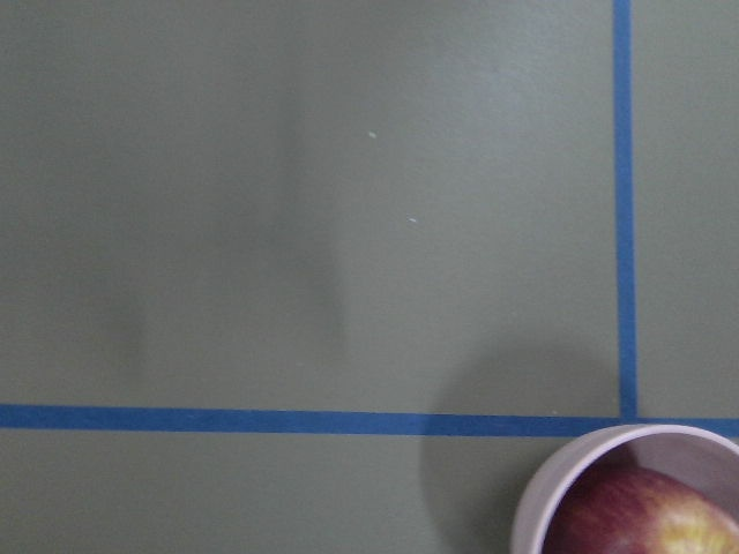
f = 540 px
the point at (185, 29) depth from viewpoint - 24 cm
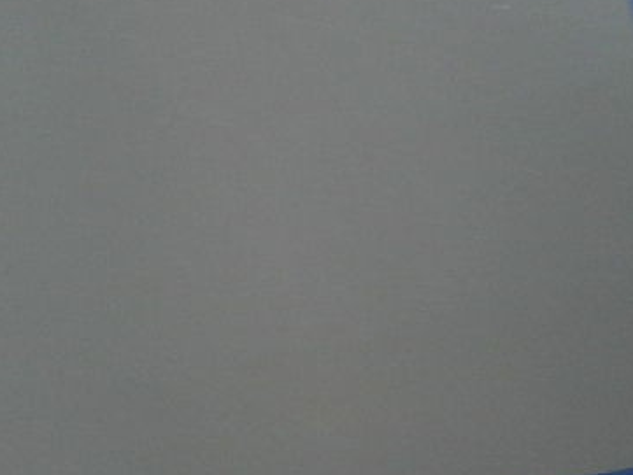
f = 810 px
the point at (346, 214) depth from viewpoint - 34 cm
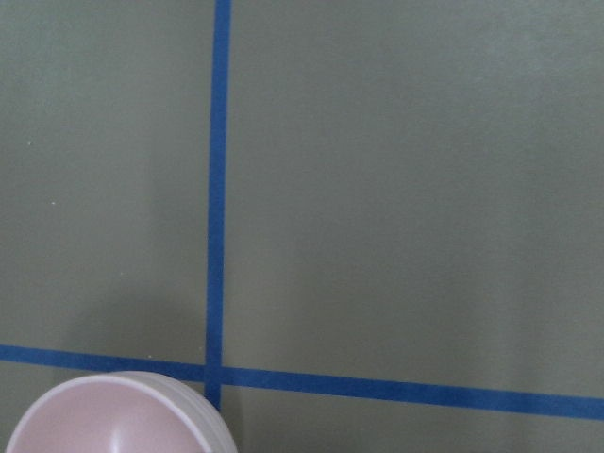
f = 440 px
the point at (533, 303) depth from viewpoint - 21 cm
